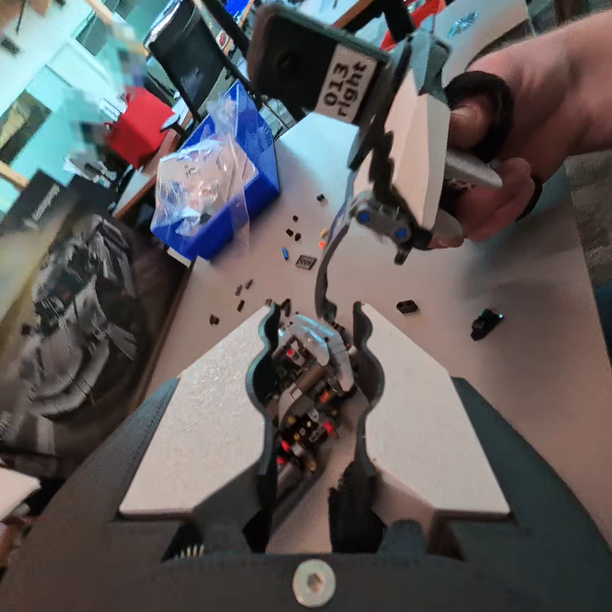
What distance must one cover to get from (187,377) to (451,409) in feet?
0.224

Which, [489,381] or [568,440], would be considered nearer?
[568,440]

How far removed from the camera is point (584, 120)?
0.219 metres

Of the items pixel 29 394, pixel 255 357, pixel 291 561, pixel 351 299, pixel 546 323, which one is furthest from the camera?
pixel 29 394

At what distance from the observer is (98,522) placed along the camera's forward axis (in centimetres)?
5.8

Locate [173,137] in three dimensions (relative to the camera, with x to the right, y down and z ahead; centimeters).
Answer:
(-84.0, -104.9, 237.9)

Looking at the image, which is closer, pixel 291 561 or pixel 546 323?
pixel 291 561

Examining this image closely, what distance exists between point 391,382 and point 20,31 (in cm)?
774.1

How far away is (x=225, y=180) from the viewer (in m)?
0.584

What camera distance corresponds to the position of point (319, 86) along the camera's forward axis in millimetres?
241

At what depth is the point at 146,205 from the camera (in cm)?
260.8

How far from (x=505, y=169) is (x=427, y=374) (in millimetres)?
168

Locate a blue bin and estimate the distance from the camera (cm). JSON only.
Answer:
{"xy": [217, 197], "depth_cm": 60.3}

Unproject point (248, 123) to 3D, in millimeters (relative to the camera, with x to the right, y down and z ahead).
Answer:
(-94, -297, 619)

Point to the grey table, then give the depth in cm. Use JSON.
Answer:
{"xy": [508, 376], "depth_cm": 21.0}

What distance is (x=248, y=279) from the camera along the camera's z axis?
51.2cm

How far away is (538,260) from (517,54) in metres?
0.121

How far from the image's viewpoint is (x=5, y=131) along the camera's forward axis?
5396mm

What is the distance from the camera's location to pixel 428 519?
2.27 inches

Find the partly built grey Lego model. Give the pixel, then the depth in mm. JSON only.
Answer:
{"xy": [306, 381], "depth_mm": 258}
